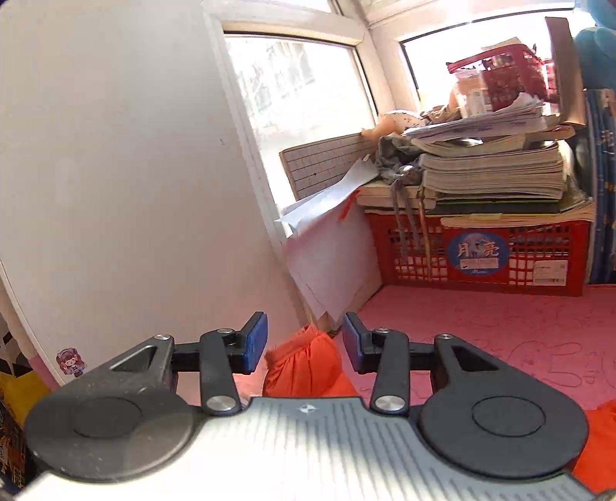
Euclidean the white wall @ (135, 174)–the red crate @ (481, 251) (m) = 0.459
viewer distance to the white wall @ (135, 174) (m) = 0.234
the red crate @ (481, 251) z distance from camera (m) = 0.378
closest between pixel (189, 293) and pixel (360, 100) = pixel (189, 293)
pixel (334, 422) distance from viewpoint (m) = 0.054
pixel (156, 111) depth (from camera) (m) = 0.242
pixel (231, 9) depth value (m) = 0.296
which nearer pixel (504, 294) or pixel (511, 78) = pixel (511, 78)
